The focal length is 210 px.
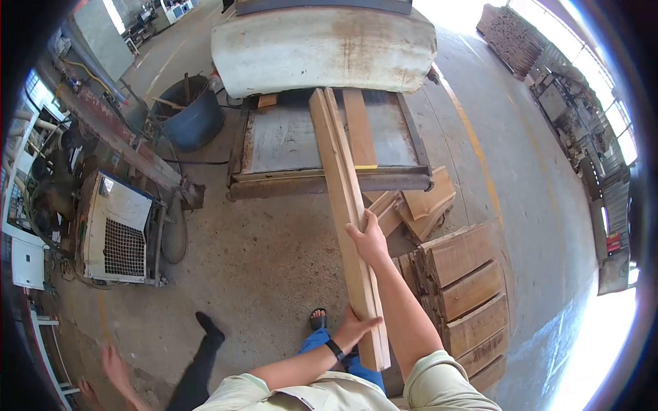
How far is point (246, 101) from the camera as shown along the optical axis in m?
0.74

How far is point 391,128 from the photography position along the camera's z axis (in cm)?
72.7

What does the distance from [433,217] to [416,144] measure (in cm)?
84.4

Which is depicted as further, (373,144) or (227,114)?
(227,114)

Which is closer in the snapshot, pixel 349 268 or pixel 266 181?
pixel 349 268

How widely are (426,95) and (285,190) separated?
2242 mm

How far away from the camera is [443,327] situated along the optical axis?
2.990 feet

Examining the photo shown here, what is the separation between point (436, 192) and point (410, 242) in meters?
0.40

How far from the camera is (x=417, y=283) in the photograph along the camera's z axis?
119.9 cm

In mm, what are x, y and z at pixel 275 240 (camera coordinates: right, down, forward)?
(-332, 169, 1443)

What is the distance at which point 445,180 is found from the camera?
1407mm

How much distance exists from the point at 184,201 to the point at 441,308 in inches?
79.84

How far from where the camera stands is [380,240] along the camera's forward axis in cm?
45.5

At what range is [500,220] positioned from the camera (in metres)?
1.46

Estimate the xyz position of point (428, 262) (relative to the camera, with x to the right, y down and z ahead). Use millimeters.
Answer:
(576, 253, 1031)

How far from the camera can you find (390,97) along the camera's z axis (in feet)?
2.51

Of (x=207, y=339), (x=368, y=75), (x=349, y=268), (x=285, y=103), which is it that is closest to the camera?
(x=349, y=268)

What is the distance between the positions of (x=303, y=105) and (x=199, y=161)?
4.573ft

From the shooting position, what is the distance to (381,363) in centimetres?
42.3

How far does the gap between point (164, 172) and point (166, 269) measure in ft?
2.77

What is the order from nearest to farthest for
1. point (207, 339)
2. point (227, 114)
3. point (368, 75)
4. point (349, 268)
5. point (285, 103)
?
point (349, 268) → point (368, 75) → point (285, 103) → point (207, 339) → point (227, 114)

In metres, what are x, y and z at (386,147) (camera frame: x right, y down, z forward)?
(0.224, -0.242, 0.690)

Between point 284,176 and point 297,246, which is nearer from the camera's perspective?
point 284,176
